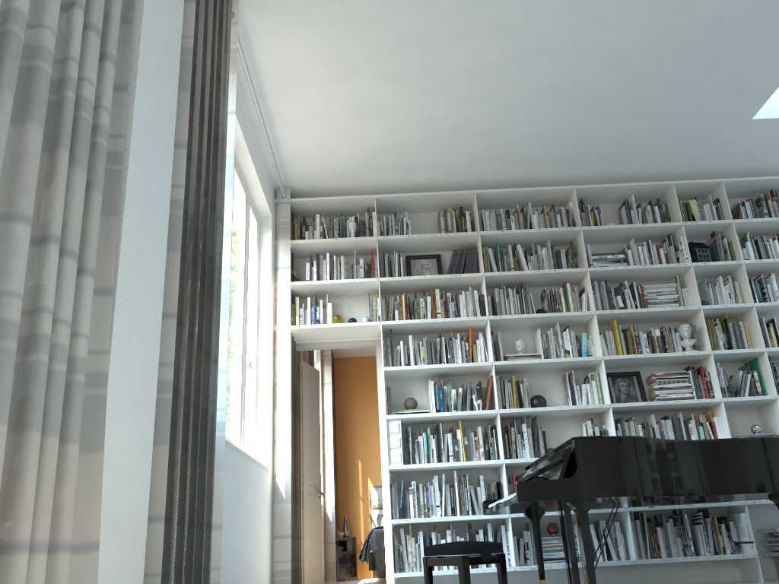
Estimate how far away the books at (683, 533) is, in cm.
489.8
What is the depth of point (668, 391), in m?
5.263
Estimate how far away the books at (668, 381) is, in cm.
530.1
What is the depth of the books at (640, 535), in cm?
490.3
